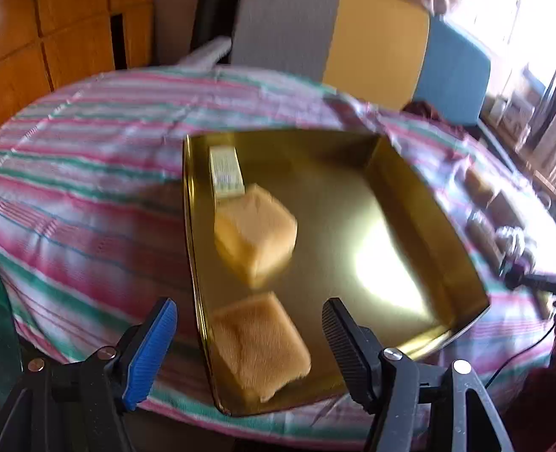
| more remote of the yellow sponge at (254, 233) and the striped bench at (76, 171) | The striped bench |
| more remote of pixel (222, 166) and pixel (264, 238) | Pixel (222, 166) |
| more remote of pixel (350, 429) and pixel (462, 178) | Pixel (462, 178) |
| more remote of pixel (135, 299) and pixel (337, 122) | Pixel (337, 122) |
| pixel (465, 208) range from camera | 37.3 cm |
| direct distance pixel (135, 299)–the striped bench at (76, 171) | 22.0 cm |
